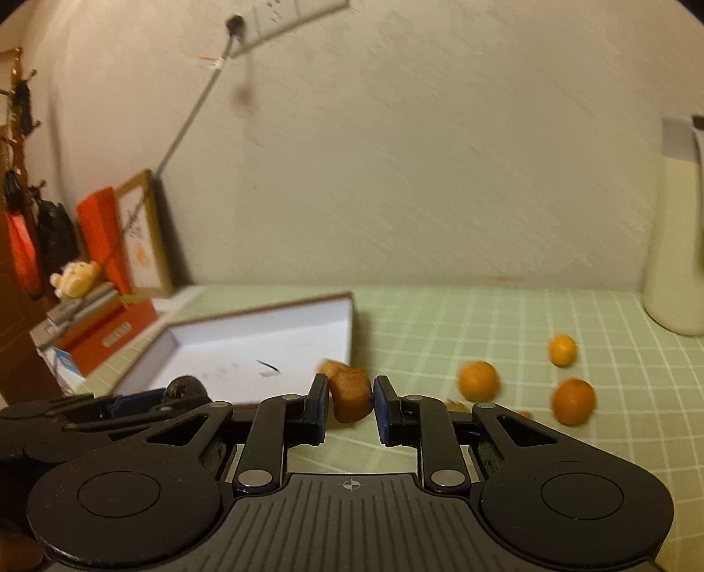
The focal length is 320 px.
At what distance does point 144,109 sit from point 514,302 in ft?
3.081

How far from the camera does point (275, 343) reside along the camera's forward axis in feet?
1.511

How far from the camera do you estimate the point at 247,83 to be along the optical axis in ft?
1.623

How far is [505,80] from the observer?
0.339 meters

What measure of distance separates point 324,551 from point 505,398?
290mm

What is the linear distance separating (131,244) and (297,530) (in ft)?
3.340

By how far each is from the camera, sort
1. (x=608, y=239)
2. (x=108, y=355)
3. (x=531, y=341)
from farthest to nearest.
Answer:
1. (x=108, y=355)
2. (x=608, y=239)
3. (x=531, y=341)

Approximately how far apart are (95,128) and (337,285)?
1035 millimetres

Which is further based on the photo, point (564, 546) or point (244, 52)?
point (244, 52)

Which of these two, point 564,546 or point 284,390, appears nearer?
point 564,546

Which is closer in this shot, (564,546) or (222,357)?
(564,546)

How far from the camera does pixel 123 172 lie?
2.527ft

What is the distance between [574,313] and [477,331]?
5.66 inches

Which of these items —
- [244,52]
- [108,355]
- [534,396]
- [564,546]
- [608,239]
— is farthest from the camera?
[108,355]

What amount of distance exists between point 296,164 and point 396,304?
303mm

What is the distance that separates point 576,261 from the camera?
414 millimetres

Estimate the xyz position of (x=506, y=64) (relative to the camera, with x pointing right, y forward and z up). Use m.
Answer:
(0.213, 0.325, 0.328)

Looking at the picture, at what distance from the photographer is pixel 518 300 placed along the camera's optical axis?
42.6 centimetres

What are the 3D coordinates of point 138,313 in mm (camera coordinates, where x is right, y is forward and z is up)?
(-461, 607, -21)

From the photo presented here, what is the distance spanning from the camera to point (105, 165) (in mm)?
803

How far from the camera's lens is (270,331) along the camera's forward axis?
1.604ft

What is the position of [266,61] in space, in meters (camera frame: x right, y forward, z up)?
(-0.151, 0.459, 0.433)

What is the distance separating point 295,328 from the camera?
0.484m
